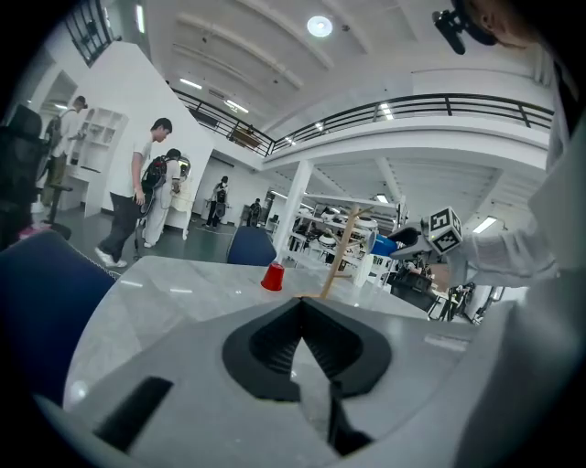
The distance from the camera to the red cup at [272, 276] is 0.43 metres.
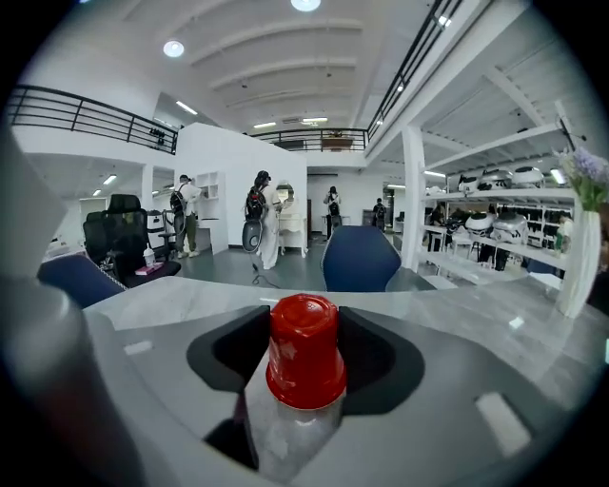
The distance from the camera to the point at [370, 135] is 4.00 metres.
